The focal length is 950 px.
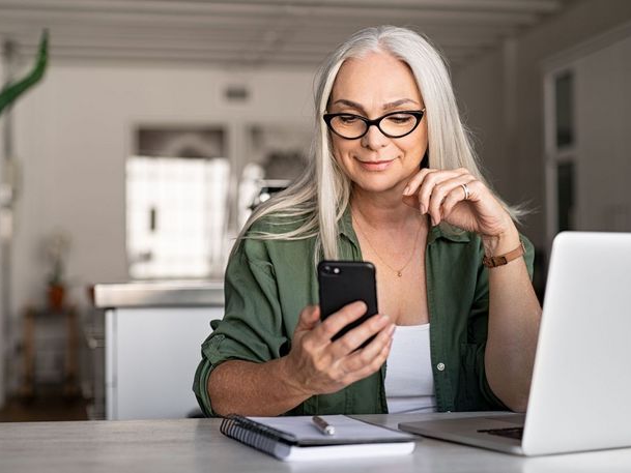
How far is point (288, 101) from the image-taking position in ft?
31.1

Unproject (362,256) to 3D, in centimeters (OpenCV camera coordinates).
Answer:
(9, 4, 189)

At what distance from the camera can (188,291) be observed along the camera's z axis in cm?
294

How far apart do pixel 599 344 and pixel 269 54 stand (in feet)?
25.8

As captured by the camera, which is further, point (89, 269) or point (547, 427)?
point (89, 269)

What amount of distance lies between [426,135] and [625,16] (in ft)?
16.7

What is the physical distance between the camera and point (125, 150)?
9137 mm

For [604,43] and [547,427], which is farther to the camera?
[604,43]

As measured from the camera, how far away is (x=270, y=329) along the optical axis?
1733 millimetres

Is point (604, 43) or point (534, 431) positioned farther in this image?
point (604, 43)

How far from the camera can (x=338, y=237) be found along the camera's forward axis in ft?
6.09

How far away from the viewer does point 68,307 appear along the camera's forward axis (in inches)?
337

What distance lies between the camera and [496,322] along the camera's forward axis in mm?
1675

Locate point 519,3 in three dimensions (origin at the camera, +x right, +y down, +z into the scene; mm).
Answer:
(1484, -1696, 6952)

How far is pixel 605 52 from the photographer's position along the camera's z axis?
5.68 metres

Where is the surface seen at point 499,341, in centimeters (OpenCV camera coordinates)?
(33, 19, 169)

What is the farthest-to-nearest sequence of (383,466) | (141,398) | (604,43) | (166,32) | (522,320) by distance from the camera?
(166,32) → (604,43) → (141,398) → (522,320) → (383,466)

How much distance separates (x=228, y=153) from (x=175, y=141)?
1.75 feet

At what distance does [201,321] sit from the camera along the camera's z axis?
3004mm

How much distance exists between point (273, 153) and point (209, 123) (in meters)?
0.69

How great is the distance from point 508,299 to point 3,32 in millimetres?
6997

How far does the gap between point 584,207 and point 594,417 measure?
198 inches

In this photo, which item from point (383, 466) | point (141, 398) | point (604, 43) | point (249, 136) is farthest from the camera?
point (249, 136)
